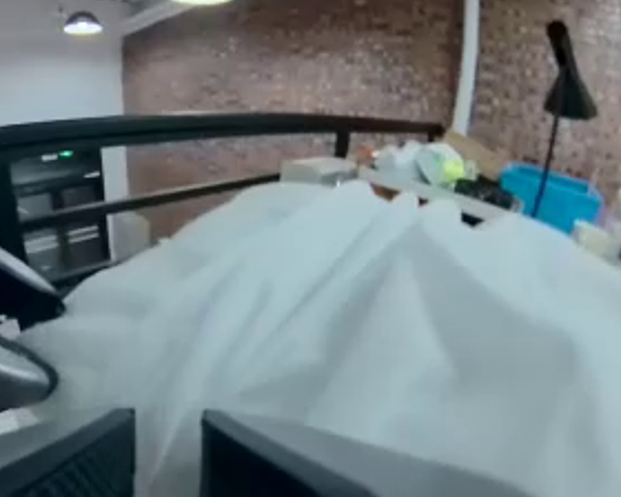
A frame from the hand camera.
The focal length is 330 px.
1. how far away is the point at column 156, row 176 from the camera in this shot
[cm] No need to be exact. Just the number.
536
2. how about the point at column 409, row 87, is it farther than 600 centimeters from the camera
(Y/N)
N
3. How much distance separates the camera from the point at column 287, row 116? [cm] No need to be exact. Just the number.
118
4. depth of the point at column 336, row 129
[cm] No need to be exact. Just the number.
148
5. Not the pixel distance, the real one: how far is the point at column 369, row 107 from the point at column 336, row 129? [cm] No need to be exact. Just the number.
185
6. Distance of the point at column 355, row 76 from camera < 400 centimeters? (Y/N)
Y
